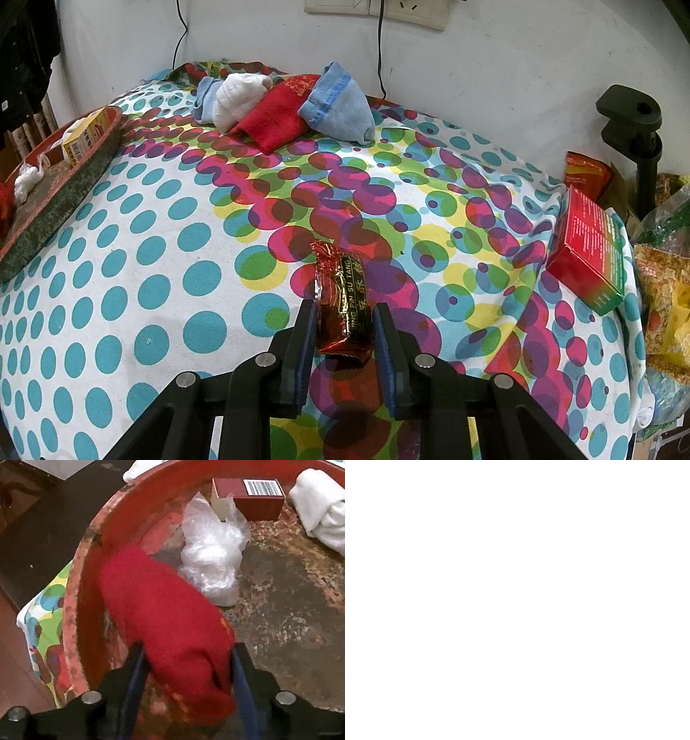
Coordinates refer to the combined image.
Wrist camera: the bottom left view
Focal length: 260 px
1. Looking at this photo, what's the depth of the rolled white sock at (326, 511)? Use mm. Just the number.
179
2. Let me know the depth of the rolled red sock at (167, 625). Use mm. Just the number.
115
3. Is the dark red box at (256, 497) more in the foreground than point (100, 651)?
no
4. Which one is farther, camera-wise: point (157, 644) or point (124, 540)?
point (124, 540)
